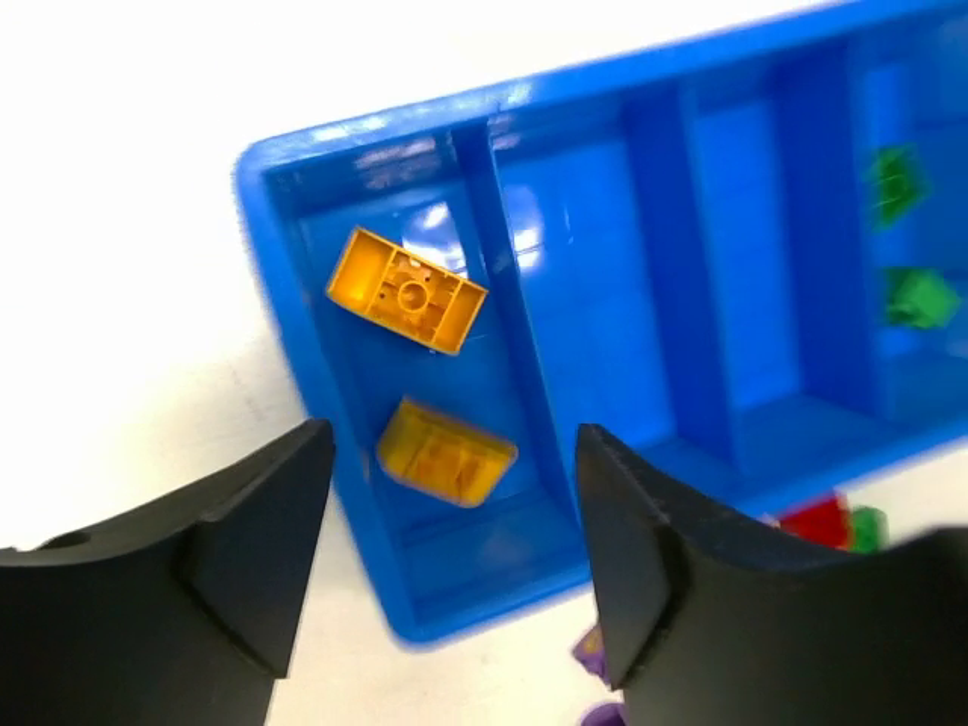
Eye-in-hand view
Operator: Which way, left or right, should you tell someone standing behind the camera and facing the same way to turn so the blue tray near (660, 210) is straight ahead?
Robot: right
Operator: If the gripper is at the image centre, which way, left or right, must it move in the image to reach the blue tray near (660, 210)?
Robot: right
